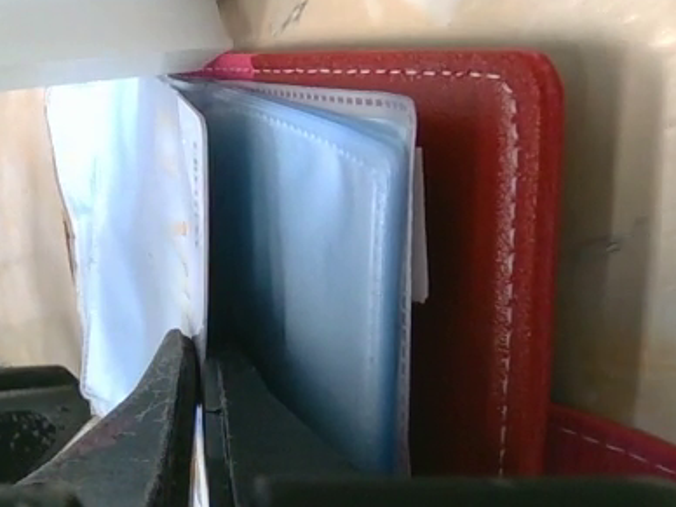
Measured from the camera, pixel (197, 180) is 4.8 in away.
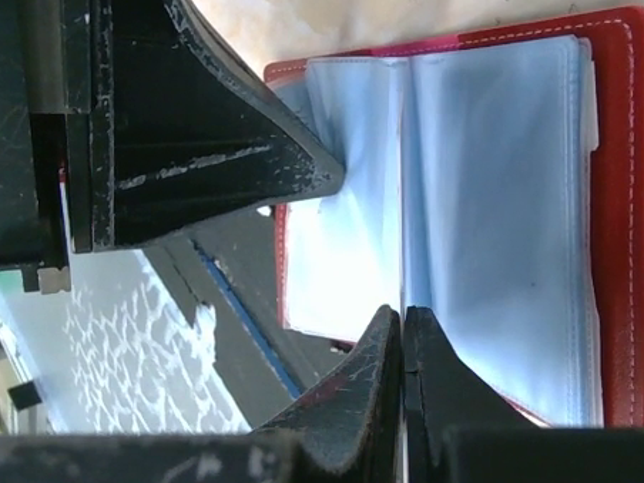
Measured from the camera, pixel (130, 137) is 6.7 in away.
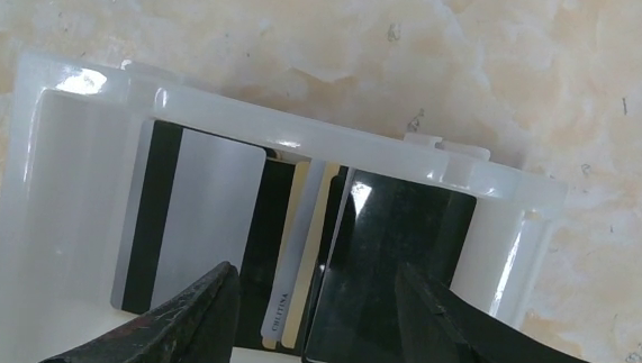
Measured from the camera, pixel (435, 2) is 8.1 in away.
